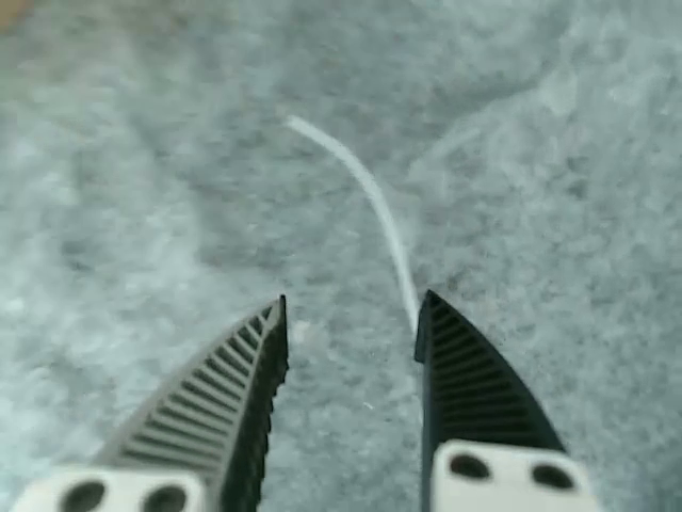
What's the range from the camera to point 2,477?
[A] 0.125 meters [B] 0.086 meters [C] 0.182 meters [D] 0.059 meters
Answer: [C]
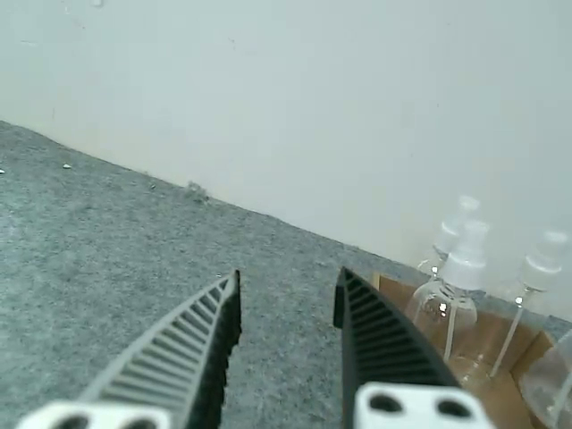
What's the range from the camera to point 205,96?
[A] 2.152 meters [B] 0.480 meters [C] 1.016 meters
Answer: [B]
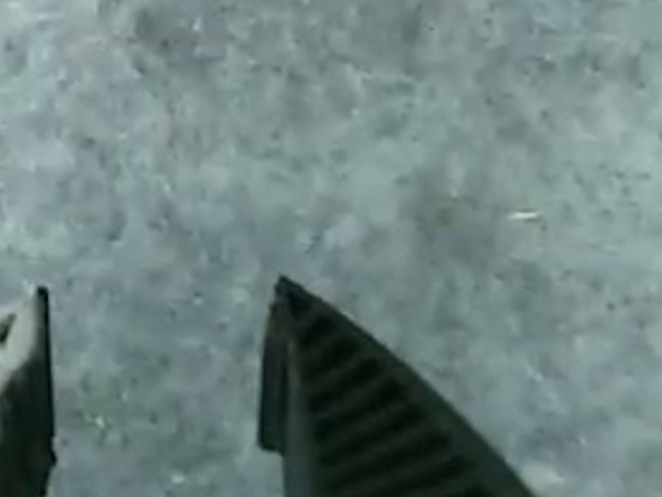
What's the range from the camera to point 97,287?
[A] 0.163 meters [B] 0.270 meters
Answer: [A]
